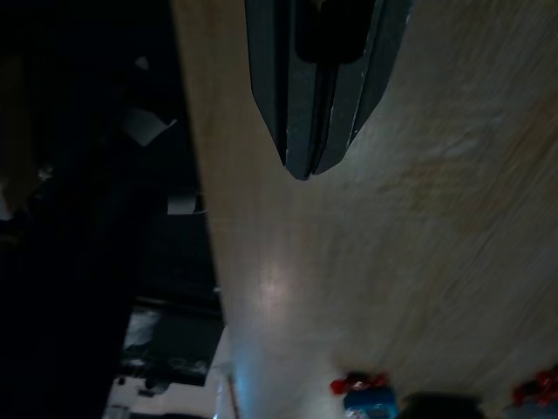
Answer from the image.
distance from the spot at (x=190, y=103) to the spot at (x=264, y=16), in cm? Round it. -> Around 10 centimeters
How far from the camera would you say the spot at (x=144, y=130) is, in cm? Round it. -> Around 96 centimeters
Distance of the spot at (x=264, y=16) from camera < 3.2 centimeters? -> No
